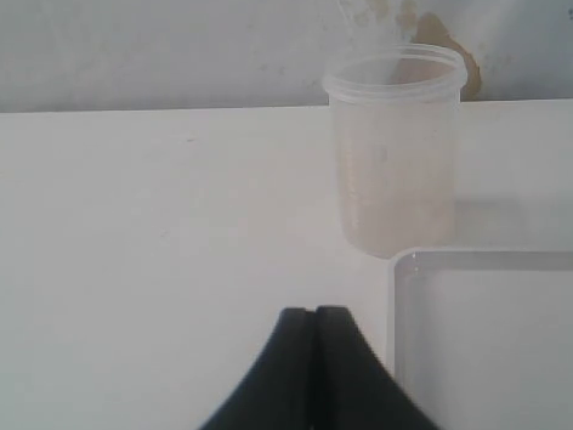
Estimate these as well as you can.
true distance point (535, 343) to point (151, 287): 27 cm
point (159, 408) depth (from camera): 35 cm
camera depth of point (151, 287): 45 cm
depth order point (282, 171) vs point (535, 343) - farther: Point (282, 171)
farther from lens, point (32, 247) or point (353, 184): Point (32, 247)
